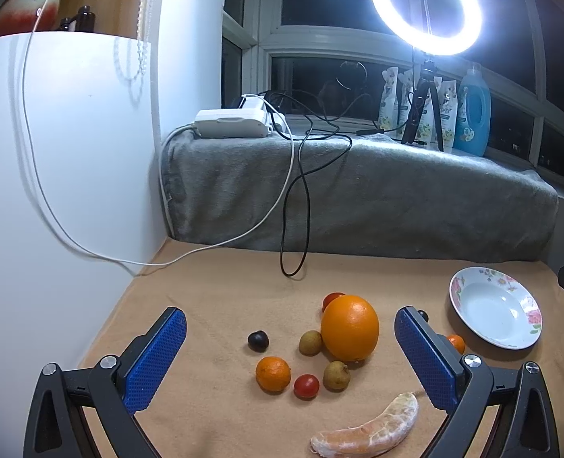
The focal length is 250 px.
pixel 399,273 distance from lens = 369 mm.
pixel 319,347 distance from lens = 247 mm.
pixel 293,141 distance from lens = 351 mm.
pixel 453,260 distance from lens = 393 mm.
pixel 391,432 distance from lens = 139 mm.
